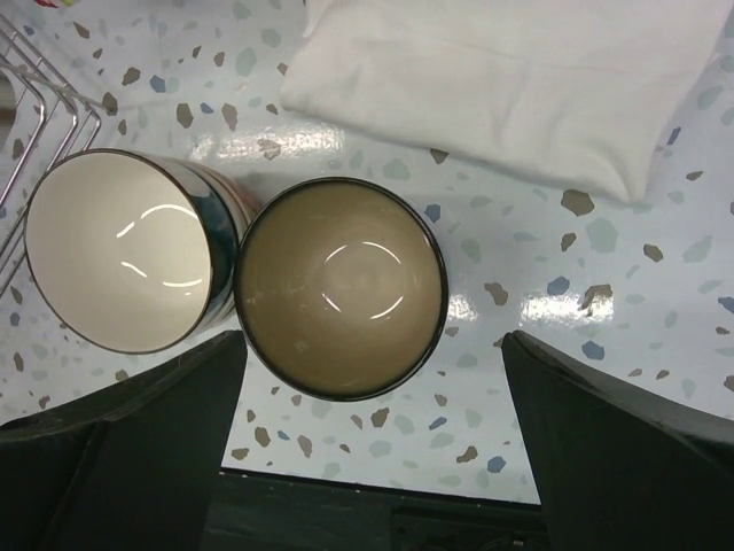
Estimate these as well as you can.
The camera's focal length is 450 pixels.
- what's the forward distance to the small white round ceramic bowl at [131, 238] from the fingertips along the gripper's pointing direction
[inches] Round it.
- That'd be 4 in.
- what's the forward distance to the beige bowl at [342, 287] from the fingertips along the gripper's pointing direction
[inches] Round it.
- That'd be 4 in.
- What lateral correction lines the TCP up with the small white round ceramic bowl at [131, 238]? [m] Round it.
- It comes to 0.14 m left.
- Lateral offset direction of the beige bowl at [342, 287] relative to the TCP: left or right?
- I'd say left.
